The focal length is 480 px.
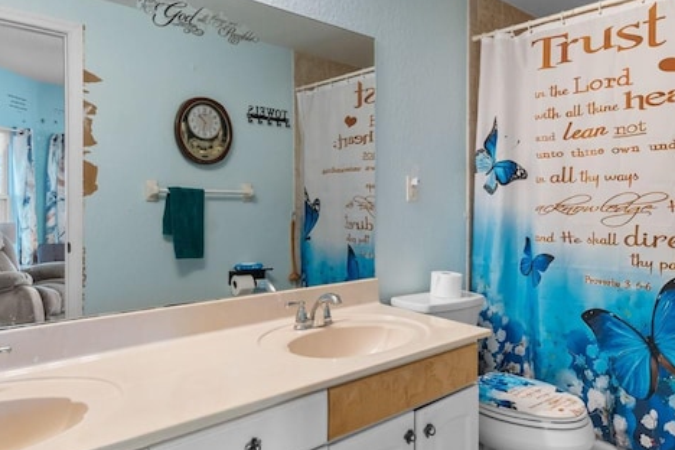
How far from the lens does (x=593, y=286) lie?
1.96 metres

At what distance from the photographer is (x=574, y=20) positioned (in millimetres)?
2016

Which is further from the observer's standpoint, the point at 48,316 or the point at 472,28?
the point at 472,28

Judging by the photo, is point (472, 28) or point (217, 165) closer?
point (217, 165)

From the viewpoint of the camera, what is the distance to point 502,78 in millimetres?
2255

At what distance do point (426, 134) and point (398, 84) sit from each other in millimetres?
269

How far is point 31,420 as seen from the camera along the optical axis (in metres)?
1.07

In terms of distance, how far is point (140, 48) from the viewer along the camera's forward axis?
144 centimetres

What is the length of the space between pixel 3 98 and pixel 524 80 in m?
1.98

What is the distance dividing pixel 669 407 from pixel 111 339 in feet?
6.49

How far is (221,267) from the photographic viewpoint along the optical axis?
161 centimetres

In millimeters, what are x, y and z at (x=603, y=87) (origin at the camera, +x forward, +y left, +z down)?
(1919, -1108, -574)

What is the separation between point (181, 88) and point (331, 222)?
710mm

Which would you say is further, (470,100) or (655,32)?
(470,100)

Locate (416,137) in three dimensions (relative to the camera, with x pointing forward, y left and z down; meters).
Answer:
(2.16, -0.36, -0.40)

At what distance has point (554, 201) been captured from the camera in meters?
2.09

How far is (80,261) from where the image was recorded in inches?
54.0

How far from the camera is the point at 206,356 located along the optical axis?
1.32 meters

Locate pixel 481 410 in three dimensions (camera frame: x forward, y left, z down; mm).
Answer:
(1767, -538, 692)

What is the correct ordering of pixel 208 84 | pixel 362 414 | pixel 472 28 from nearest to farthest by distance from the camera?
pixel 362 414 < pixel 208 84 < pixel 472 28

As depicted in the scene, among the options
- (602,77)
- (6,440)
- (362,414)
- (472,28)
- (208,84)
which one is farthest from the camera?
(472,28)

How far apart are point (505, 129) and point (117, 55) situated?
1.65 metres

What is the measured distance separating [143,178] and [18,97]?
1.13 feet
